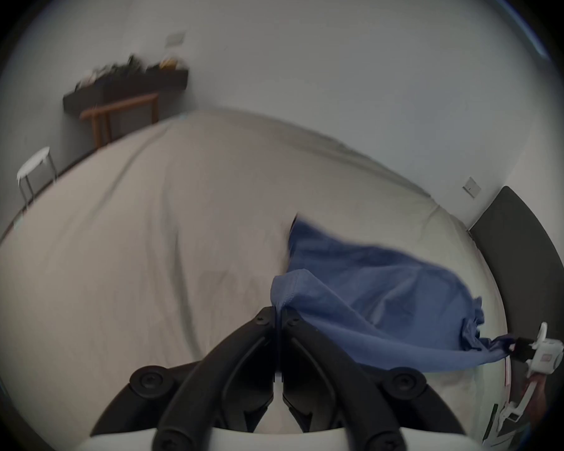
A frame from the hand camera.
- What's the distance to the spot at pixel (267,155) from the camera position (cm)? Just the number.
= 52.1
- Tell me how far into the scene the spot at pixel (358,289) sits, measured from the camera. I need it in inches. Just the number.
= 10.3
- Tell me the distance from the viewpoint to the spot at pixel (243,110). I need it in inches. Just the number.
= 35.6
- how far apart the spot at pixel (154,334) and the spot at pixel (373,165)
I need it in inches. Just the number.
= 39.3
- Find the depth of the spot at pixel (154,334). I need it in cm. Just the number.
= 14.3
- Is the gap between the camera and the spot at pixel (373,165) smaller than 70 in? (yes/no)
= yes
